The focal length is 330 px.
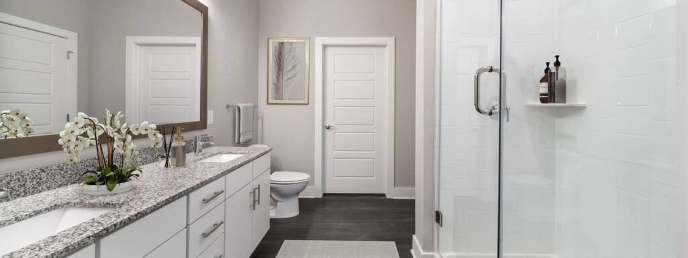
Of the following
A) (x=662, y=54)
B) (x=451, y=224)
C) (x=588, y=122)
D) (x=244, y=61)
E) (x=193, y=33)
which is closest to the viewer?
(x=662, y=54)

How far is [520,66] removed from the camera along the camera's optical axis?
4.72 feet

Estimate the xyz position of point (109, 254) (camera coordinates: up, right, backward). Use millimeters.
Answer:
(-327, -608, -854)

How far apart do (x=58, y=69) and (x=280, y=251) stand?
169 cm

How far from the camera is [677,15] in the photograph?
0.82 meters

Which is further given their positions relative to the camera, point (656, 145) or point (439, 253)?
point (439, 253)

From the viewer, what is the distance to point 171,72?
6.93 ft

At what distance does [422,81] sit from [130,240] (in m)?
1.82

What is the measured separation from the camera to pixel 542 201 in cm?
148

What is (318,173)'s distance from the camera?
3889mm

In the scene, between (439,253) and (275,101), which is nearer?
(439,253)

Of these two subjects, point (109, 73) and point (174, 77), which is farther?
point (174, 77)

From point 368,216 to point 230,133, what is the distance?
5.05ft

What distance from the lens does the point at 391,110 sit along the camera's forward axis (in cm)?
384

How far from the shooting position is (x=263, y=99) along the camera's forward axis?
391 centimetres

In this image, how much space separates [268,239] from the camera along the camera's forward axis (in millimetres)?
2590

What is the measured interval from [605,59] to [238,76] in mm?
2862

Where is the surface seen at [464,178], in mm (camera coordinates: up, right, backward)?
(-278, 678, -1850)

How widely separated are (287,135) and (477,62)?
2662 mm

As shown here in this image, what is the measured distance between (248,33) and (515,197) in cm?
304

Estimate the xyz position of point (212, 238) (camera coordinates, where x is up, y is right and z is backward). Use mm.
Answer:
(-502, -603, -1511)

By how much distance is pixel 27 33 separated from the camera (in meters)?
1.15

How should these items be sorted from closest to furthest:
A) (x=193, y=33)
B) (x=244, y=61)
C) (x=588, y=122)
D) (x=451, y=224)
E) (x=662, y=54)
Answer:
(x=662, y=54) → (x=588, y=122) → (x=451, y=224) → (x=193, y=33) → (x=244, y=61)
